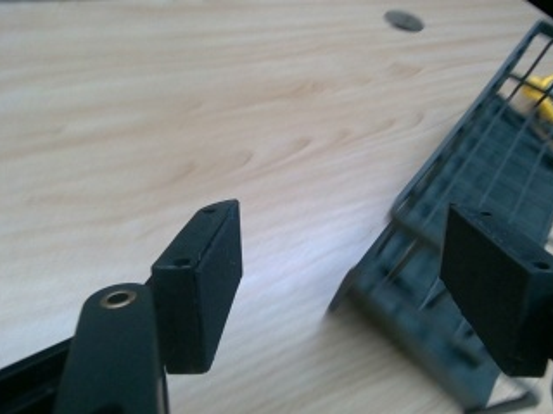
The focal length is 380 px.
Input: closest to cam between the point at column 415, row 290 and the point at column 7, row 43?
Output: The point at column 415, row 290
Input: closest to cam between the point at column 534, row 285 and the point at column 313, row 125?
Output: The point at column 534, row 285
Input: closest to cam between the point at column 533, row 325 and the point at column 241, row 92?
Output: The point at column 533, row 325
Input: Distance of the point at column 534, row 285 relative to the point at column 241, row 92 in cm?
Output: 29.0 cm
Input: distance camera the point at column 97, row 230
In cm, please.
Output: 23.0 cm
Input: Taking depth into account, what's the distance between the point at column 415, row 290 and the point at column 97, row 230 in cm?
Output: 19.1 cm
